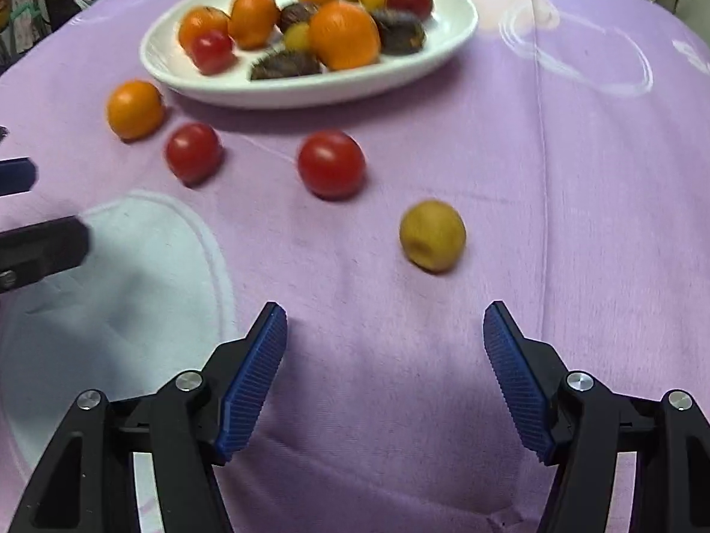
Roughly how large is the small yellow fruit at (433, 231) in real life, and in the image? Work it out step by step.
Real span: about 2.8 cm
Edge pixels: (421, 270), (443, 201)
Span in the image = sqrt((443 - 421)^2 + (270 - 201)^2) = 72 px
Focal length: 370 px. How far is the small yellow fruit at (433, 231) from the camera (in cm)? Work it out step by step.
Depth = focal length * real span / span in the image = 370 * 2.8 / 72 = 14.4 cm
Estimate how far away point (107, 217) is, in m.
0.159
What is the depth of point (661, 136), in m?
0.203
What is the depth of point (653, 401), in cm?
6.6
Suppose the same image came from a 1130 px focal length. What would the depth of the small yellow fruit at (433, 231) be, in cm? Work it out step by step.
Depth = focal length * real span / span in the image = 1130 * 2.8 / 72 = 43.9 cm
